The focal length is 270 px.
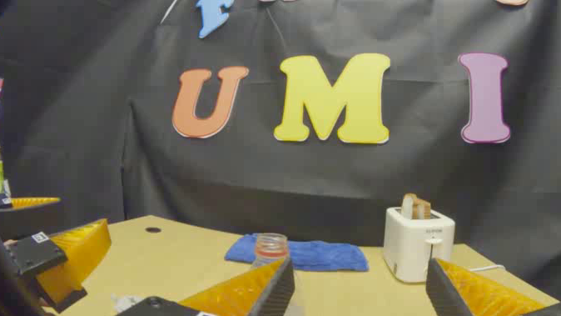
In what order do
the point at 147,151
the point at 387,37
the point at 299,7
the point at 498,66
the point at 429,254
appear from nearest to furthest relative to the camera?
the point at 429,254, the point at 498,66, the point at 387,37, the point at 299,7, the point at 147,151

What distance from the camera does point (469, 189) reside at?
60.8 centimetres

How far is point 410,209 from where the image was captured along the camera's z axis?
567 millimetres

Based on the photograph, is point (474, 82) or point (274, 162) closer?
point (474, 82)

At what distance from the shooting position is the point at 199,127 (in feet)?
3.36

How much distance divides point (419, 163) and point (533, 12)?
753mm

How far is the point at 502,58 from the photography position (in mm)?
537

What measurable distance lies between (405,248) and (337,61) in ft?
2.21

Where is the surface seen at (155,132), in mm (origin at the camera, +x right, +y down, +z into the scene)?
(-589, -119, 1124)

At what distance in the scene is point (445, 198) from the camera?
0.64m

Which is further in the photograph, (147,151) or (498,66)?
(147,151)

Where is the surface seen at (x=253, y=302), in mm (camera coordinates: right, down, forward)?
(-18, 72, 104)

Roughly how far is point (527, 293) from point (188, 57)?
1.51 metres

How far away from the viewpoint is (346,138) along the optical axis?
777 mm

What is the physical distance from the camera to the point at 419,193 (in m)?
0.68

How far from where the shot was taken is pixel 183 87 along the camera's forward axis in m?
1.10

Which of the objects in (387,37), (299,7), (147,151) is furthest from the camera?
(147,151)

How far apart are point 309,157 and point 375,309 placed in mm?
537

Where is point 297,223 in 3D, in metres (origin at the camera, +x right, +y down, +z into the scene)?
(0.046, 0.235, 0.837)

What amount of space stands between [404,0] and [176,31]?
1150mm

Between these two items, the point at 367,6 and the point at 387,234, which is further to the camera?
the point at 367,6

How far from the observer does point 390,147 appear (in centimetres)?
71.4

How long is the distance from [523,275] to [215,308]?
889 millimetres
